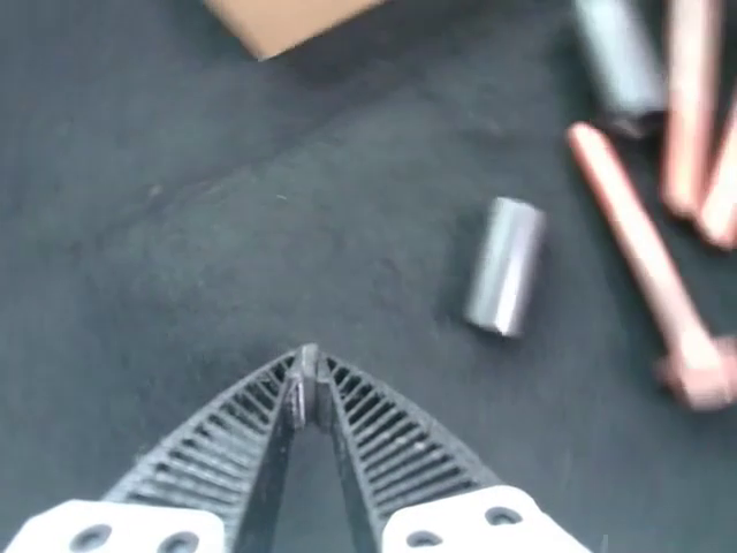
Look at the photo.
[INFO] range to the spot at pixel [331, 476]: 6.4 inches
[INFO] the spot at pixel [234, 267] camera depth: 7.5 inches
[INFO] nearer of the spot at pixel [2, 95] and the spot at pixel [295, 220]: the spot at pixel [295, 220]
